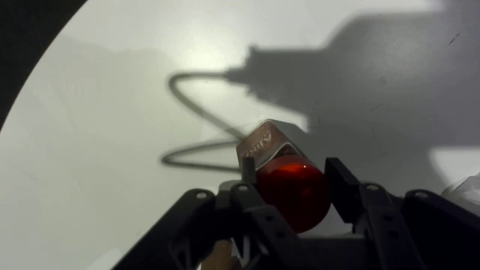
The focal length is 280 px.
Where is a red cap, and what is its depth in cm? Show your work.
Pixel: (292, 185)
Endpoints: (268, 162), (323, 217)
Size in pixels = sqrt((323 - 268)^2 + (217 - 162)^2) = 78 px
Actual size: about 4.4 cm
Distance = focal length * actual size / size in pixels = 280 * 4.4 / 78 = 15.8 cm
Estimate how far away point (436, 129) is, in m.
0.251
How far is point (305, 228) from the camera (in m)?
0.157
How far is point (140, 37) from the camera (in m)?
0.242
